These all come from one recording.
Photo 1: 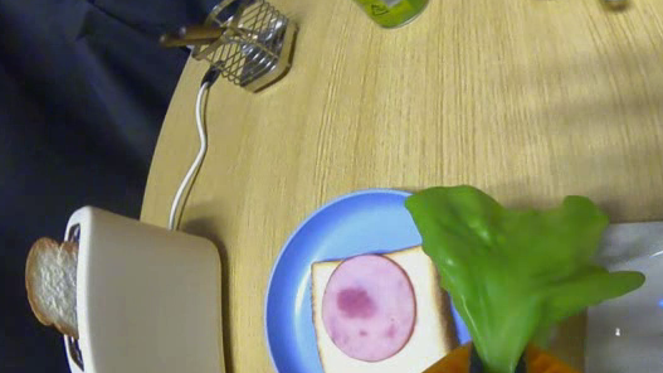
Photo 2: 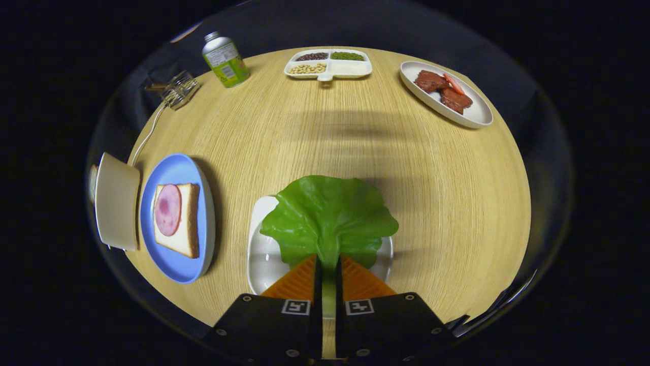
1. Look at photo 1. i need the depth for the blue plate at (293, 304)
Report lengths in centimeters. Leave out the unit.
33.2
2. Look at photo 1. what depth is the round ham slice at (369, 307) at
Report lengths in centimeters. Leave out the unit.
26.7
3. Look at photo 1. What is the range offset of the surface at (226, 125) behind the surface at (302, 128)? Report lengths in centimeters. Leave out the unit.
11.3
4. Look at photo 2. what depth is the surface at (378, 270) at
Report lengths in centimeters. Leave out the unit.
13.7
